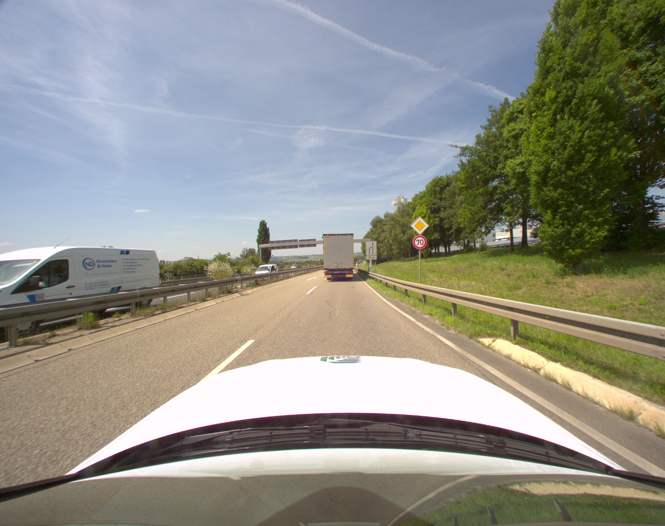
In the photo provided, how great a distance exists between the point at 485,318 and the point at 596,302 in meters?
3.43

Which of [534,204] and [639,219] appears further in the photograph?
[639,219]

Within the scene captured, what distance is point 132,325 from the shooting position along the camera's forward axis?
6.31 m

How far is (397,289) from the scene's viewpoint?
12568 millimetres

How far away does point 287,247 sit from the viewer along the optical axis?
5741 centimetres

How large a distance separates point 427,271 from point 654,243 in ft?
38.0

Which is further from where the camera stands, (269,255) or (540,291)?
(269,255)

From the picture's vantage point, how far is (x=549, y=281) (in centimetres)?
878

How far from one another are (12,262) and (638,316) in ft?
54.1

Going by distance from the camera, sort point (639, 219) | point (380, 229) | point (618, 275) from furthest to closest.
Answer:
point (380, 229) → point (639, 219) → point (618, 275)

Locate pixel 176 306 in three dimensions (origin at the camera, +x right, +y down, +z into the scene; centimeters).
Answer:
(-571, 157, 886)

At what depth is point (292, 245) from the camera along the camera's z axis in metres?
56.1

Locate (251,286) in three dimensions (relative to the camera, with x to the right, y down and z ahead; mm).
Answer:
(-5660, 1598, 16354)

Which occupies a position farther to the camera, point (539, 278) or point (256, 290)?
point (256, 290)

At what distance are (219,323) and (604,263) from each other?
14.3 m

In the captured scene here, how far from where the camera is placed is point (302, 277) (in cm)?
2894

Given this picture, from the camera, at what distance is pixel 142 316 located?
284 inches

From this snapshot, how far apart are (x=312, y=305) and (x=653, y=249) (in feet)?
51.7

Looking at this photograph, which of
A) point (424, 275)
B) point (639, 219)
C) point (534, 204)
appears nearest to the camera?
point (534, 204)

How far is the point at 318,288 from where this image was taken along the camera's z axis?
15516 millimetres

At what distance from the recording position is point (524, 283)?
9548mm

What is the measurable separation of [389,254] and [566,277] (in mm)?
44283

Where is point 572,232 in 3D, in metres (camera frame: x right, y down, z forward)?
(7.93, -0.96, 8.39)
